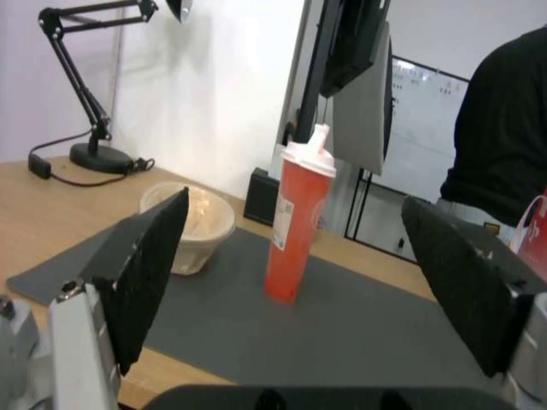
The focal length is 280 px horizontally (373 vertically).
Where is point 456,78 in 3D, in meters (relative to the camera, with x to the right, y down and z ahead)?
(1.940, -1.007, 2.874)

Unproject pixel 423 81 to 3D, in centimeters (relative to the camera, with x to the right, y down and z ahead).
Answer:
(160.5, -98.8, 290.6)

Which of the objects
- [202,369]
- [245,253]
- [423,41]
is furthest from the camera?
[423,41]

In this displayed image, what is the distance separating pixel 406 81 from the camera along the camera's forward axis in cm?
291.5

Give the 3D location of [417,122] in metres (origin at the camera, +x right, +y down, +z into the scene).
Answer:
(1.578, -0.680, 2.973)

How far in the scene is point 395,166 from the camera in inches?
120.79

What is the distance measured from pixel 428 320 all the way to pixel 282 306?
326 millimetres

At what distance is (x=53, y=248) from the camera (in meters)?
0.382

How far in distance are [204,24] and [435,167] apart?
2.968m

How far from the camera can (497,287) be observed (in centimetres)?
8.0

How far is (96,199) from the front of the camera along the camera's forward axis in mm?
561

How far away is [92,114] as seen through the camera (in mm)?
717

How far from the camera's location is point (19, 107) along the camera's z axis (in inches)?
34.58

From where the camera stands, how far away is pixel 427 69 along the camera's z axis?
2.887m

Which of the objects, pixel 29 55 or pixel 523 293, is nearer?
pixel 523 293

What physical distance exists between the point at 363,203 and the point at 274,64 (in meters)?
1.839

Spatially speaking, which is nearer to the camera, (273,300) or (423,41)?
(273,300)

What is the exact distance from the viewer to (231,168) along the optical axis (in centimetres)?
90.4

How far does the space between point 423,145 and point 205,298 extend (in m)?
3.206

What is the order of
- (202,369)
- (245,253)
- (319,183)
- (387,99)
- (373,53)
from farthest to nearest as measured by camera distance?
1. (387,99)
2. (373,53)
3. (245,253)
4. (319,183)
5. (202,369)

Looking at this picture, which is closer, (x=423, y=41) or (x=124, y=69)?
(x=124, y=69)

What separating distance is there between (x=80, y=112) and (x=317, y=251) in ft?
2.658

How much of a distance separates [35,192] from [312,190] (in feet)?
1.651
